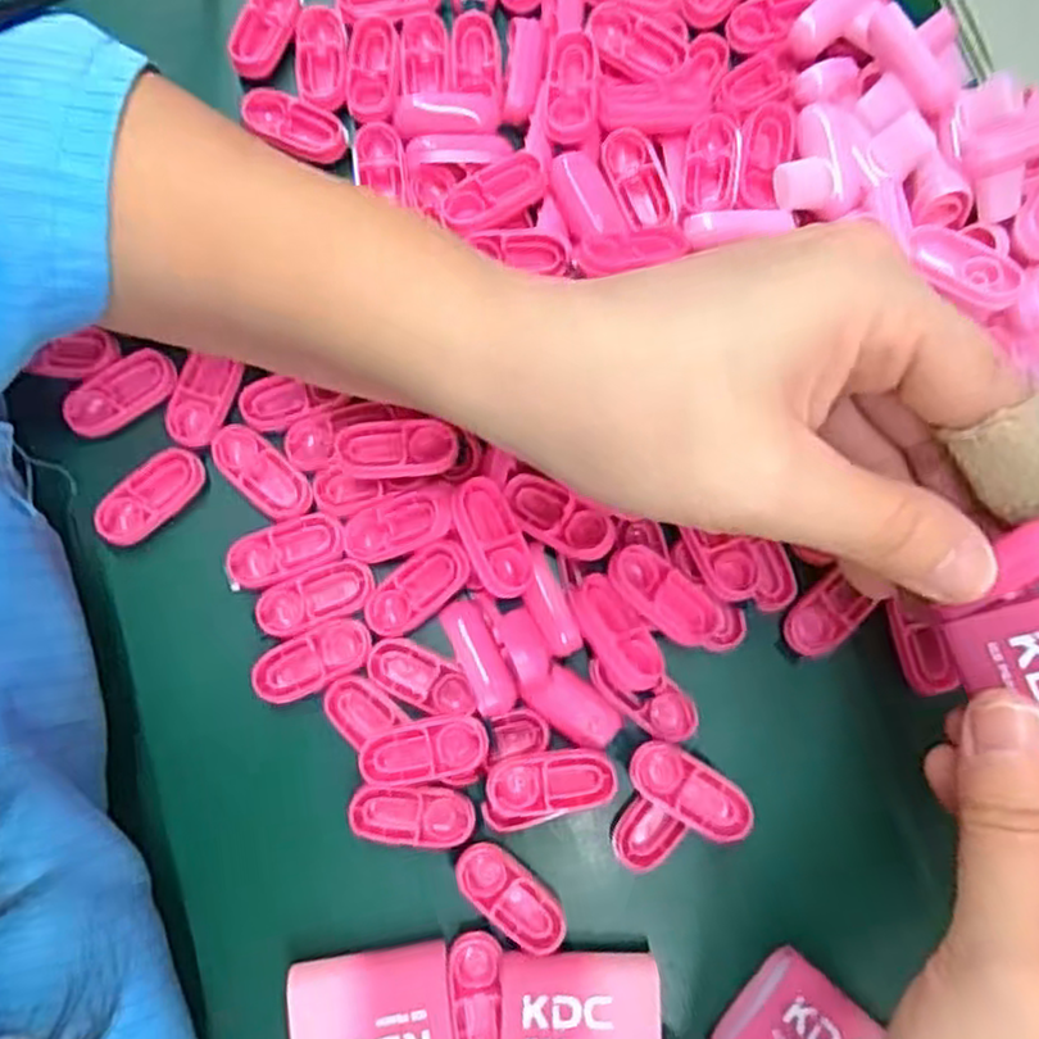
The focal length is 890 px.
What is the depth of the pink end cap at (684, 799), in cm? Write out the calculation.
Edges: (633, 752), (749, 833)
Actual span ≈ 3.8 cm
Span in pixels = √((749 - 633)² + (833 - 752)²) = 141 px
Depth = focal length × actual span / span in pixels = 890 × 3.8 / 141 = 24.0 cm
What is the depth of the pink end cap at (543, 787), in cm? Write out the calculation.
Edges: (485, 794), (616, 775)
Actual span ≈ 3.6 cm
Span in pixels = √((616 - 485)² + (794 - 775)²) = 132 px
Depth = focal length × actual span / span in pixels = 890 × 3.6 / 132 = 24.3 cm
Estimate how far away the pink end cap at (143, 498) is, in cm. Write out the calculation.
Edges: (99, 538), (200, 458)
Actual span ≈ 3.7 cm
Span in pixels = √((200 - 99)² + (538 - 458)²) = 129 px
Depth = focal length × actual span / span in pixels = 890 × 3.7 / 129 = 25.5 cm
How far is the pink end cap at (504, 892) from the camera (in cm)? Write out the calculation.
Edges: (462, 853), (561, 945)
Actual span ≈ 3.7 cm
Span in pixels = √((561 - 462)² + (945 - 853)²) = 135 px
Depth = focal length × actual span / span in pixels = 890 × 3.7 / 135 = 24.4 cm
